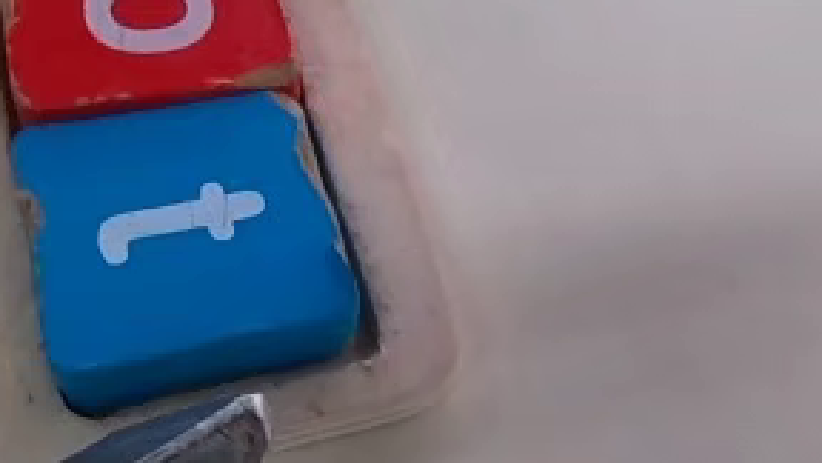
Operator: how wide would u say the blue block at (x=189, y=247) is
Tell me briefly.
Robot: Somewhere near 0.031m.
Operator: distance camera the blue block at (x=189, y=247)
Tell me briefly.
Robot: Depth: 0.120m.
